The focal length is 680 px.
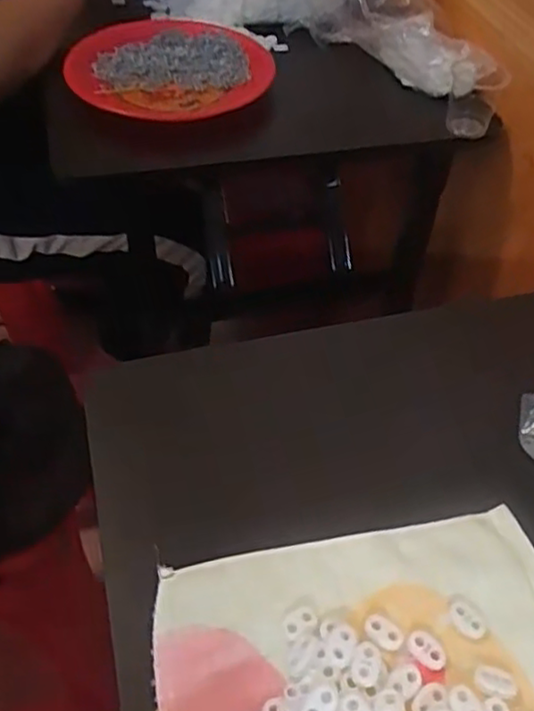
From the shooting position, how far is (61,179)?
0.88 metres

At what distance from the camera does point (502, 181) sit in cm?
85.7

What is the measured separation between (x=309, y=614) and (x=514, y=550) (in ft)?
0.46

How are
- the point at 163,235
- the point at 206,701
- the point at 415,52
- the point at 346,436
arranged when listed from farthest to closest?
1. the point at 163,235
2. the point at 415,52
3. the point at 346,436
4. the point at 206,701

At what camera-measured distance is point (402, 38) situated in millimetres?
849

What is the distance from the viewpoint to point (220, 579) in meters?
0.40

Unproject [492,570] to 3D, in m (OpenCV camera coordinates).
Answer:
(0.136, 0.130, 0.409)

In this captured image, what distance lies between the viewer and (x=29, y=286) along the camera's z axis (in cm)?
104.3

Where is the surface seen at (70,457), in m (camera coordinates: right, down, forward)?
(-0.210, 0.108, 0.734)

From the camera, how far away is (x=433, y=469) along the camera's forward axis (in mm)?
711

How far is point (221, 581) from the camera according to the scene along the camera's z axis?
399 mm

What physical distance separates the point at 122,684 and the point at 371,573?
51.8 centimetres

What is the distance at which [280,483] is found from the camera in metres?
0.74

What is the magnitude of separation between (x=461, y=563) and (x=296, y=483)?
0.34 meters

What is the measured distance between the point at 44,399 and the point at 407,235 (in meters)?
0.55

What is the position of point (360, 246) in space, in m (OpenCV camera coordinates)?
(0.143, -0.167, 1.029)

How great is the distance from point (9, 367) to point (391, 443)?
0.45 metres

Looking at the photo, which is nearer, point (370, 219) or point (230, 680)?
point (230, 680)

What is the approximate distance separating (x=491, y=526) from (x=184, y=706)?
0.690 ft

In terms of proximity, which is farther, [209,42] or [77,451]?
[209,42]

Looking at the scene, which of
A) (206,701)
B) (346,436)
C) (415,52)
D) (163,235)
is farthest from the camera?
(163,235)

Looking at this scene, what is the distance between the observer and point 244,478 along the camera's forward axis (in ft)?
2.43

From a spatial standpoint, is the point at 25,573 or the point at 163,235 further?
the point at 163,235
